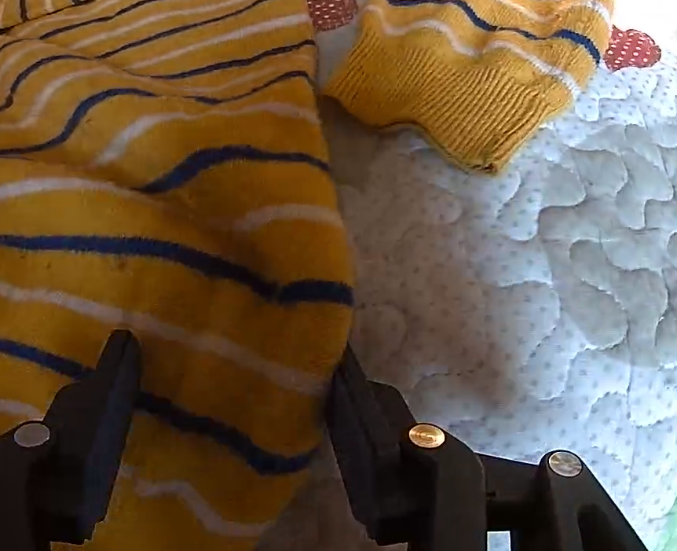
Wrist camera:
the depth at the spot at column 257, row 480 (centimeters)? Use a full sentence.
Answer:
Measured from the camera, the spot at column 257, row 480 is 10.9cm away.
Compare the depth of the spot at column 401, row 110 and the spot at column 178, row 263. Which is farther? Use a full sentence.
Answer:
Of the spot at column 401, row 110 and the spot at column 178, row 263, the more distant from the viewpoint is the spot at column 401, row 110.
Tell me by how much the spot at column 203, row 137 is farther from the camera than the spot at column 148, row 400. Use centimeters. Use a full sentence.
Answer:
The depth gap between the spot at column 148, row 400 and the farther spot at column 203, row 137 is 2.3cm.
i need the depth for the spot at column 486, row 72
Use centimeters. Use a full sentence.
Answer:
In this image, the depth of the spot at column 486, row 72 is roughly 16.1cm.
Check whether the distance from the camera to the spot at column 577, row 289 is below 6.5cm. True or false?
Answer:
false
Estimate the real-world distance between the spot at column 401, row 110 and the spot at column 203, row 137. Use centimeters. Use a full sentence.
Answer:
As the crow flies, the spot at column 401, row 110 to the spot at column 203, row 137 is 6.9cm.
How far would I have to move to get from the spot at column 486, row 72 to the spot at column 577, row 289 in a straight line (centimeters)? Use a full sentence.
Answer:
The spot at column 486, row 72 and the spot at column 577, row 289 sit about 8.4cm from each other.
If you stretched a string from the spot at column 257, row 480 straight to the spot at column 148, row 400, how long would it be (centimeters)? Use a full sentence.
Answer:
From the spot at column 257, row 480 to the spot at column 148, row 400 it is 3.5cm.
